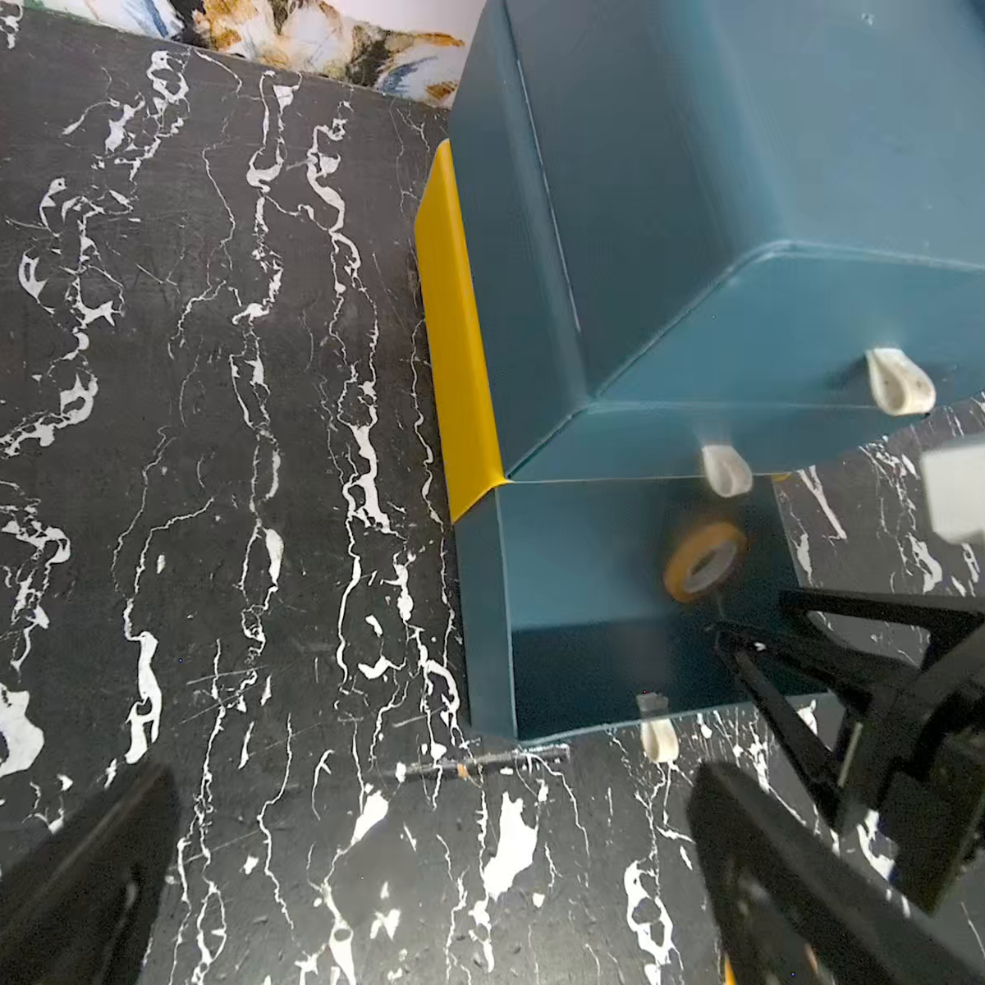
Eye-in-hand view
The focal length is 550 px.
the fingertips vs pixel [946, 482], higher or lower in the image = Lower.
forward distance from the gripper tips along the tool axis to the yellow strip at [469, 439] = 0.199 metres.
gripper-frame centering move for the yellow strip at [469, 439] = Right 0.015 metres and down 0.022 metres.
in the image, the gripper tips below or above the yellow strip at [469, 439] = Below.
